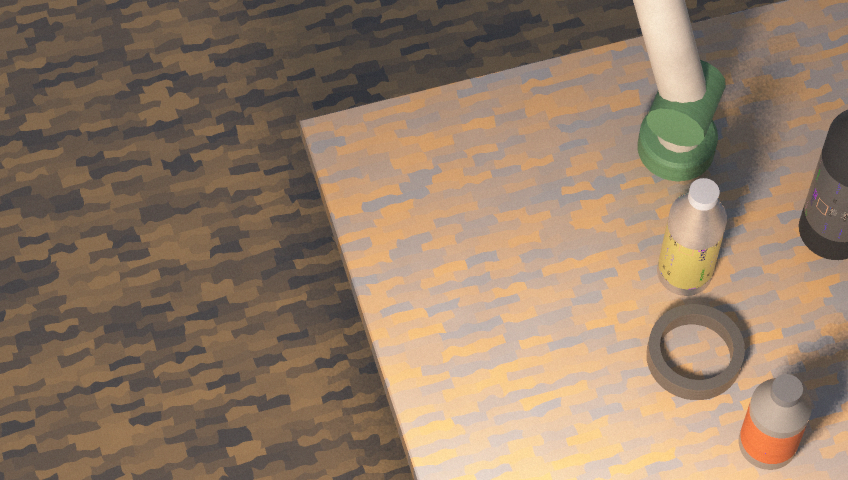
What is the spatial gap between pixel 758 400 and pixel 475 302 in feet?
1.087

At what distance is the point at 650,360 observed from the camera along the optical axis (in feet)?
8.023

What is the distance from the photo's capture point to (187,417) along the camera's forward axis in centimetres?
311.9

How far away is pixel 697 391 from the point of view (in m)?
2.427

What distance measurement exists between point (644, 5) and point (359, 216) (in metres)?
0.405

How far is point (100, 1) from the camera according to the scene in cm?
343.5

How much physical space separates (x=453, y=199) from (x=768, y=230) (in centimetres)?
34.0

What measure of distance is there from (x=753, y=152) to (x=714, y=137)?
59mm

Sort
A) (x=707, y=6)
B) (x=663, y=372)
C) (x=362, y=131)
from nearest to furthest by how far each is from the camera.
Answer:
(x=663, y=372), (x=362, y=131), (x=707, y=6)

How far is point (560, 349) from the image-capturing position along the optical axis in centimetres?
247.0

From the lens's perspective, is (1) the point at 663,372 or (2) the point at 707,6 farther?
(2) the point at 707,6

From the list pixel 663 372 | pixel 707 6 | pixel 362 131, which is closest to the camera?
pixel 663 372

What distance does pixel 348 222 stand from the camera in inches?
99.94

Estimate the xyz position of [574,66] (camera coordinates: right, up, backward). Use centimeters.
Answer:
(16.8, 19.3, -264.0)

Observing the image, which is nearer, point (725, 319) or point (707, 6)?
point (725, 319)

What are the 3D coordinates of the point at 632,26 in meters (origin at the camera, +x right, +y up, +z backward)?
(0.302, 0.309, -3.432)

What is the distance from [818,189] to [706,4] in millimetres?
1050

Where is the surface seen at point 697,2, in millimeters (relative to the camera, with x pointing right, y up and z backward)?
(399, 346, -3455)

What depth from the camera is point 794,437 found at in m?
2.347

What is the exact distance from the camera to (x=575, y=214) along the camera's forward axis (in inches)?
100.34

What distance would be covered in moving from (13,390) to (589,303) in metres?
0.968

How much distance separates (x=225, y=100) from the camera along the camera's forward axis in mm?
3358
